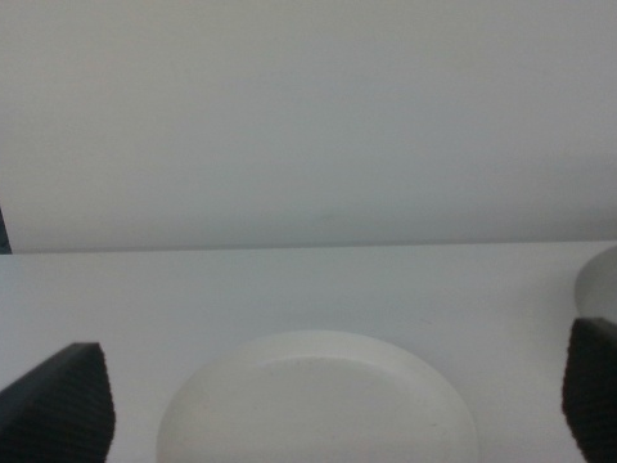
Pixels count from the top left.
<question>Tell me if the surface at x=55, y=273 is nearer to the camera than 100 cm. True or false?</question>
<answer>True</answer>
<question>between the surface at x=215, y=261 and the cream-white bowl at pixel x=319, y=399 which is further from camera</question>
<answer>surface at x=215, y=261</answer>
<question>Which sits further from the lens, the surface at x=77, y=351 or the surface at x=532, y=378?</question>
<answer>surface at x=532, y=378</answer>
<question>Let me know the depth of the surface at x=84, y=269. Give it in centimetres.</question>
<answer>57.2</answer>
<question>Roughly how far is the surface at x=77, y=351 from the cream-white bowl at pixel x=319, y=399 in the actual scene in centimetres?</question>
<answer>31.5</answer>
